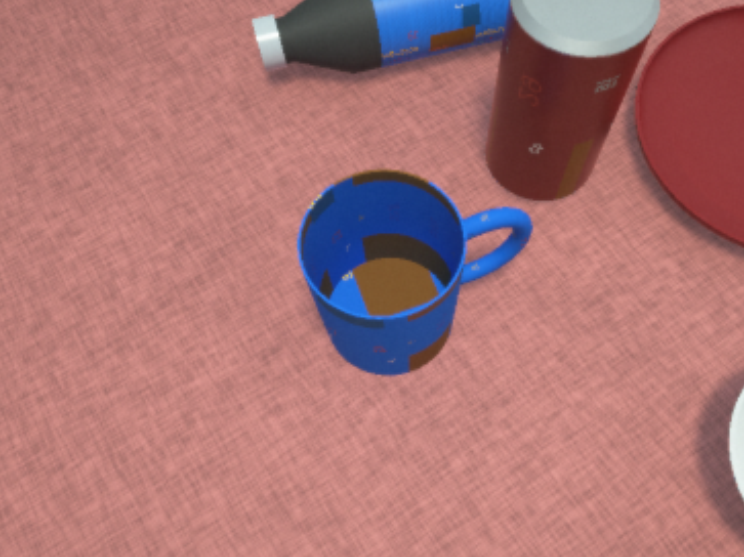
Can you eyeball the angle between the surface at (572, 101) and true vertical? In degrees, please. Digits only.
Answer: 0
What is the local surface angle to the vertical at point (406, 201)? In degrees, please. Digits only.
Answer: 1
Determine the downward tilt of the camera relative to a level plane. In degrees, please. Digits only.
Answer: 64
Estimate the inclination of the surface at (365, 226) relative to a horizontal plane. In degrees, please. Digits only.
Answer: 89
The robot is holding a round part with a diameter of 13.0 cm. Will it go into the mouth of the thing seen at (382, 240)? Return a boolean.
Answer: false
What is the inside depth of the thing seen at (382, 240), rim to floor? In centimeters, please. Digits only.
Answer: 8.2
